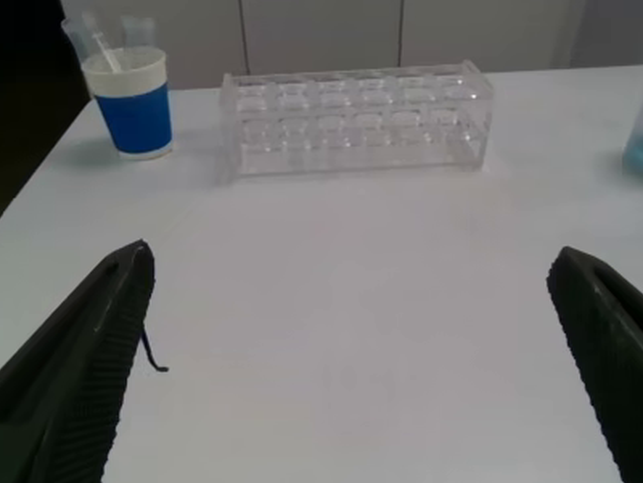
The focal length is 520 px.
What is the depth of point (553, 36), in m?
1.074
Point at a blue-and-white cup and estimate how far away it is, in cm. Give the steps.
Location: (131, 90)
Edges: (122, 48), (132, 159)
Apparent size = sqrt((132 - 122)**2 + (159 - 48)**2) = 111 px
Real size ~ 10.6 cm
Depth = focal length * real size / apparent size = 520 * 10.6 / 111 = 49.7 cm
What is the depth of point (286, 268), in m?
0.384
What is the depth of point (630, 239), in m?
0.392
